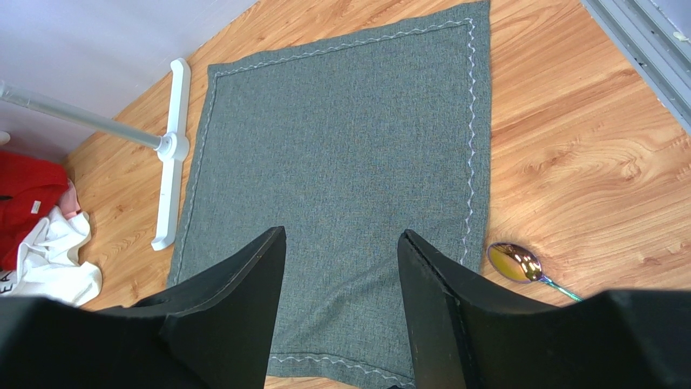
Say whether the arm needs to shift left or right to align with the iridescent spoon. Right
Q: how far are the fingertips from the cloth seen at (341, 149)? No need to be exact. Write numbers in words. Three hundred thirty-nine millimetres
